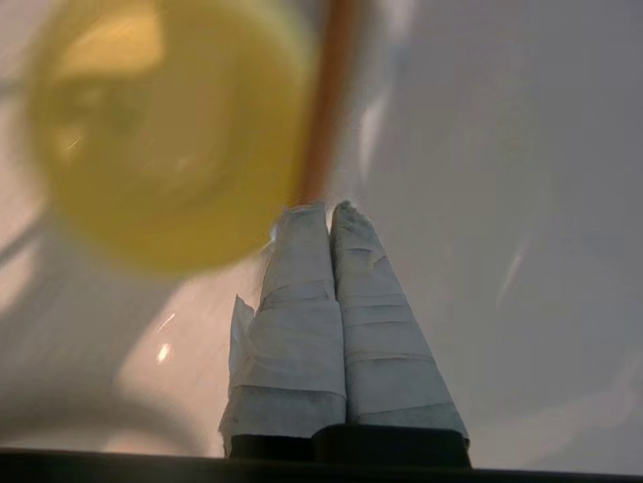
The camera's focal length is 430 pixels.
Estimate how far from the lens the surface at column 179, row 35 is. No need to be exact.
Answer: 20 centimetres
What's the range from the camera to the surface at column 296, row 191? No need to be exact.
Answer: 23 centimetres
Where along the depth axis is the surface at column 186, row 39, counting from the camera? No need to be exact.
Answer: 20 centimetres
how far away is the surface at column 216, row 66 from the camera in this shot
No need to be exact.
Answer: 21 centimetres
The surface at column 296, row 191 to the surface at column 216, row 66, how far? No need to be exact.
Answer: 7 centimetres
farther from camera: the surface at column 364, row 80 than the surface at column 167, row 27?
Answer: yes
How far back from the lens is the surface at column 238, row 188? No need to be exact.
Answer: 22 centimetres
